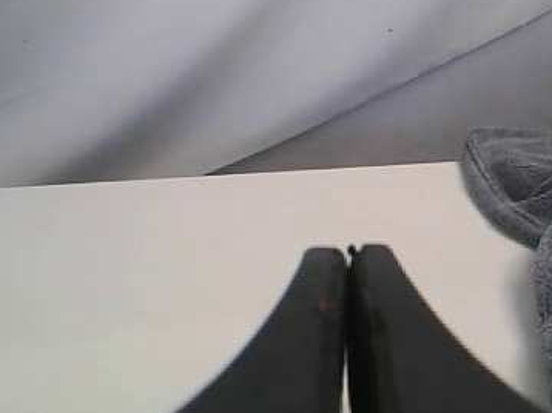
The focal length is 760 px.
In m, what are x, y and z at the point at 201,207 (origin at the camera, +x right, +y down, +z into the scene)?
(-0.049, 0.000, 0.511)

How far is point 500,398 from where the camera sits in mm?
76

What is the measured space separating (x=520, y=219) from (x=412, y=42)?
0.981ft

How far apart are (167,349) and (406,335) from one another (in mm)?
316

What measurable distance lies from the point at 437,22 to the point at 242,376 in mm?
644

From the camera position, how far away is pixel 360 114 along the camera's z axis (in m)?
0.731

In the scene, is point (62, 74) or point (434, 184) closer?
point (434, 184)

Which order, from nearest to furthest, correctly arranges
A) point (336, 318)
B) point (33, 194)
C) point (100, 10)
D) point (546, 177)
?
point (336, 318) < point (546, 177) < point (33, 194) < point (100, 10)

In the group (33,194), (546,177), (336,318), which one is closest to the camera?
(336,318)

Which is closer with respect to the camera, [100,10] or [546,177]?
[546,177]

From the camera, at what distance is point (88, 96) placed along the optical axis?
2.261 ft

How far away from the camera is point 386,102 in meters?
0.726

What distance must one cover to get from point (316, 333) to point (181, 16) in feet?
1.969

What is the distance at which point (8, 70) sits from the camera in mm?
669

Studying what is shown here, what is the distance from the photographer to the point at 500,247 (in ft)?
1.403

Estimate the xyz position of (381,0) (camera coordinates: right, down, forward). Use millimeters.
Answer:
(95, -185, 665)

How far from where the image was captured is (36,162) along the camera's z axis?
0.716 meters

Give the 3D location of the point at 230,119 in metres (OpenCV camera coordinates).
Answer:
(-0.043, -0.082, 0.716)

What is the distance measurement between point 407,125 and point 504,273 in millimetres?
360

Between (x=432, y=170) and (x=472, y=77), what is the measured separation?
240 mm

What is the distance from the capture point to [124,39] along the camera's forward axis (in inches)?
26.12

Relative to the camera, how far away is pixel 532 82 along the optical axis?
729 millimetres

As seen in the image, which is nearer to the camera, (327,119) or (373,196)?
(373,196)
